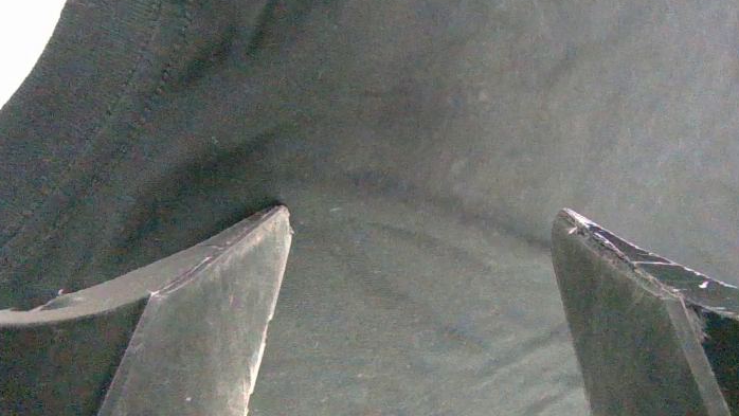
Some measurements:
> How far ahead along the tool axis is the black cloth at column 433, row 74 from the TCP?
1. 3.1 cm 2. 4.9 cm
2.
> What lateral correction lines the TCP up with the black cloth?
Right 0.7 cm
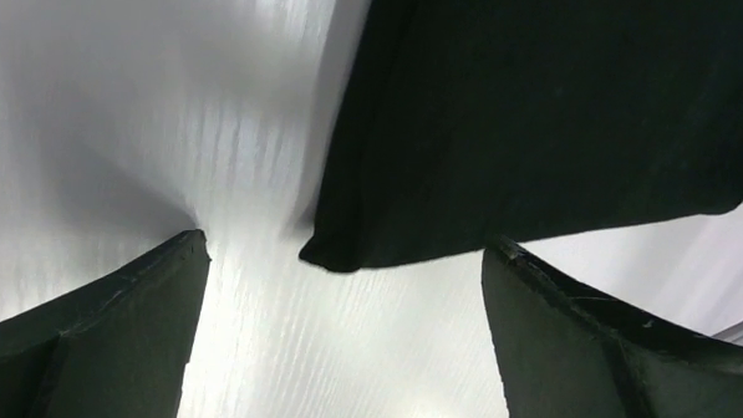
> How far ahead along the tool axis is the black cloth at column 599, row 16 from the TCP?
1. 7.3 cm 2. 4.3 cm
1.
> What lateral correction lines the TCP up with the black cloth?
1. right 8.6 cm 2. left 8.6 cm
1.
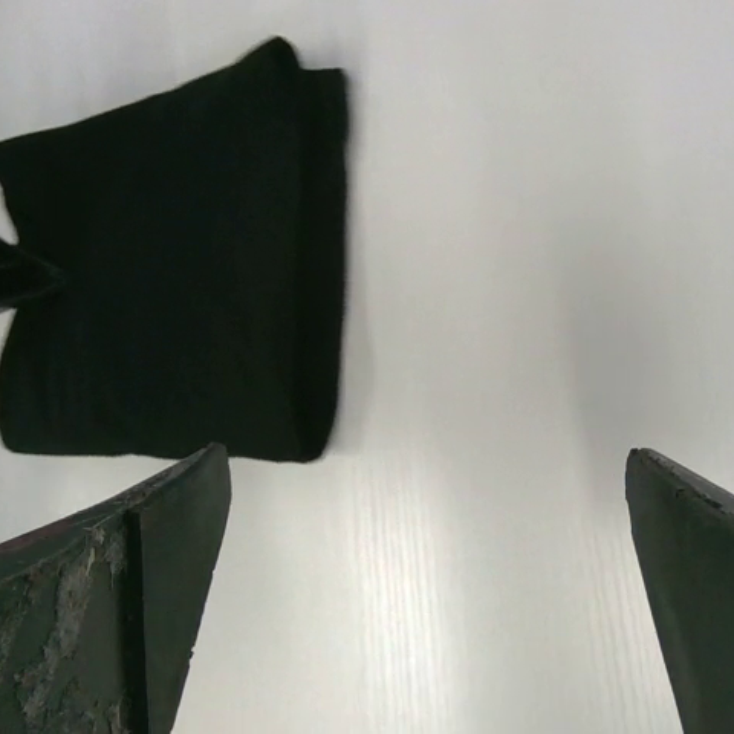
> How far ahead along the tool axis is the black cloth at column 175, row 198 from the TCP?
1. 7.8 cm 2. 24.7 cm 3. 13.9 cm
2.
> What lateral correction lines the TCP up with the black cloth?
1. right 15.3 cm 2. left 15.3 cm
2.
